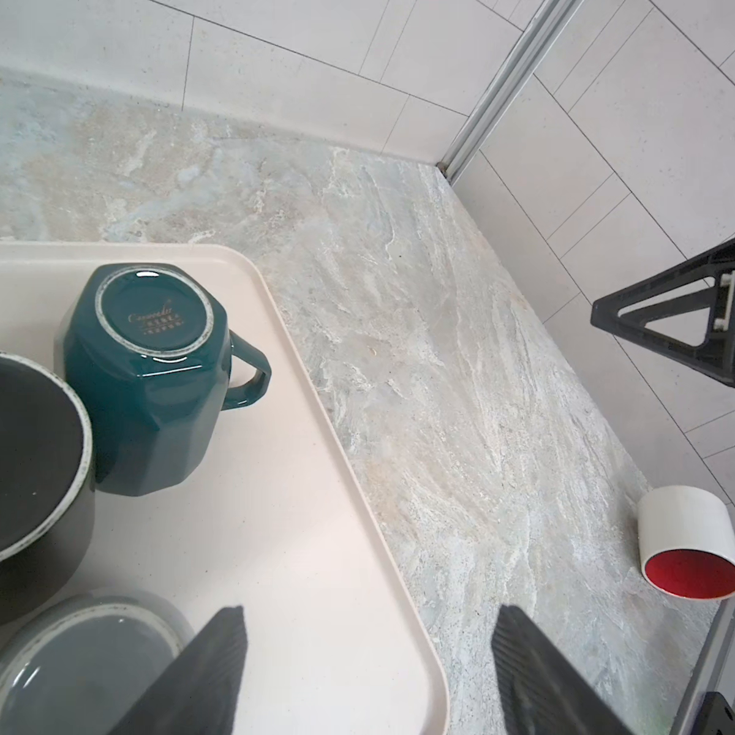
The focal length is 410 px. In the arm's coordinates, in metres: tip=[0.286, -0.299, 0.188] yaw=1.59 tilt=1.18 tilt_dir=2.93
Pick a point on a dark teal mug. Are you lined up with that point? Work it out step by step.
Dark teal mug: pixel (150, 345)
Where the gripper would land if it went straight down: (214, 676)
Error right in the picture ≈ -0.071 m
Error up in the picture ≈ 0.098 m
Picture right, in the arm's axes = (cos(yaw), sin(yaw)) = (cos(1.59), sin(1.59)) = (-0.019, 1.000)
Picture up, in the arm's axes = (-sin(yaw), cos(yaw)) = (-1.000, -0.019)
Move = error right * picture right + error up * picture up = -0.071 * (-0.019, 1.000) + 0.098 * (-1.000, -0.019) = (-0.097, -0.073) m
New position = tip + move = (0.286, -0.299) + (-0.097, -0.073) = (0.189, -0.372) m
Distance to move = sqrt((-0.097)^2 + (-0.073)^2) = 0.121 m
Lined up (within 0.02 m)? 0.121 >= 0.02, so no
